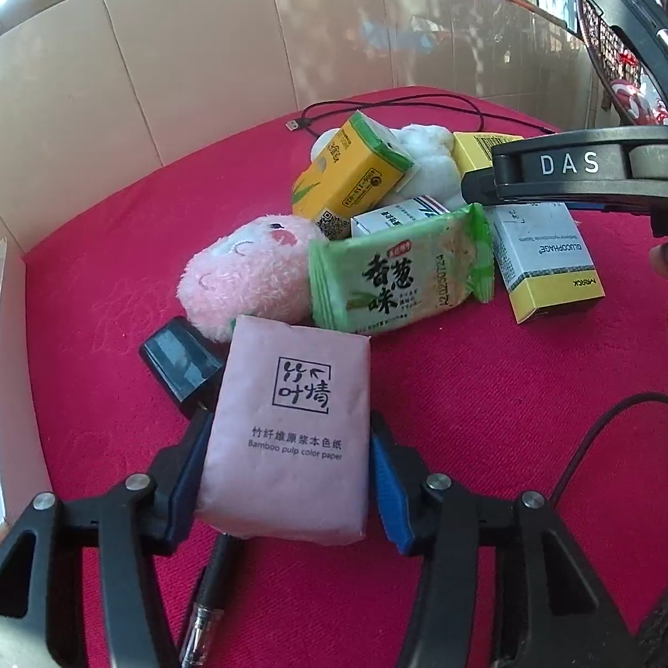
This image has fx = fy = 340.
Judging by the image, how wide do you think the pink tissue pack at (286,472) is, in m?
0.048 meters

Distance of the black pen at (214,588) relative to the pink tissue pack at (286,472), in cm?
5.4 centimeters

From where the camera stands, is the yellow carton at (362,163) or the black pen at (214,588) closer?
The black pen

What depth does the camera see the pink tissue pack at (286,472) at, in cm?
8.9 centimeters

